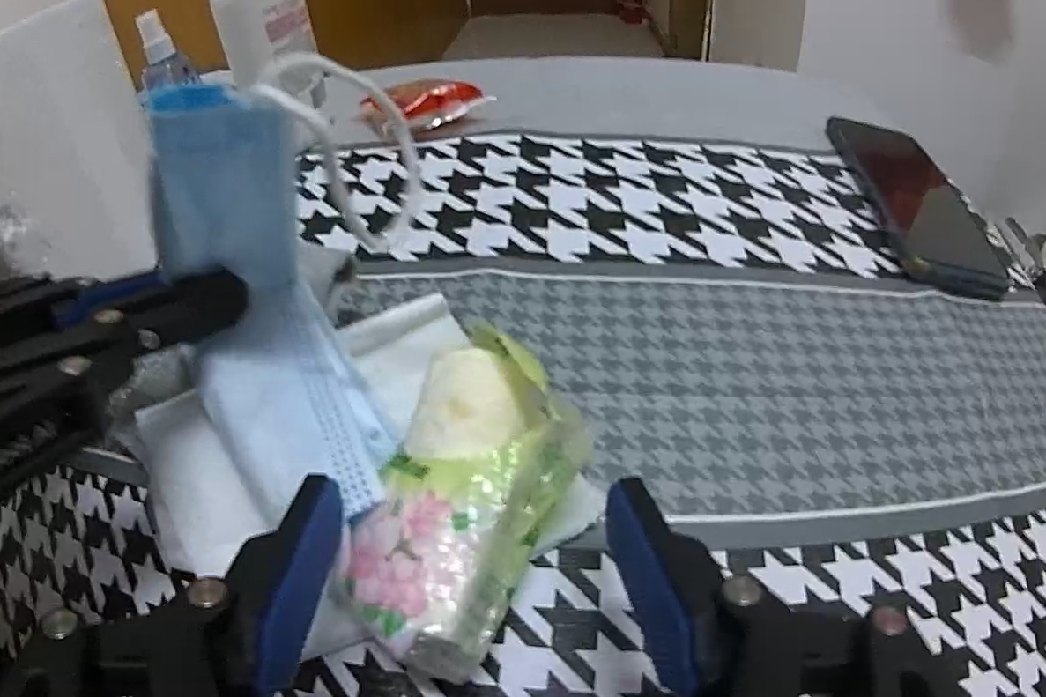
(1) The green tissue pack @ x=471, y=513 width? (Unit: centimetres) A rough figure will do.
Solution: 4 centimetres
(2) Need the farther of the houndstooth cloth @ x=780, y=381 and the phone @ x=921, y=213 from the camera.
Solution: The phone
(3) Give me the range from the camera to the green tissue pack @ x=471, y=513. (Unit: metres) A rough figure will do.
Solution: 0.12 metres
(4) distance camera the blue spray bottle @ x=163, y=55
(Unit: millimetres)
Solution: 306 millimetres
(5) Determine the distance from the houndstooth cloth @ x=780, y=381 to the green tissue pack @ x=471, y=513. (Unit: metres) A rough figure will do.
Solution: 0.12 metres
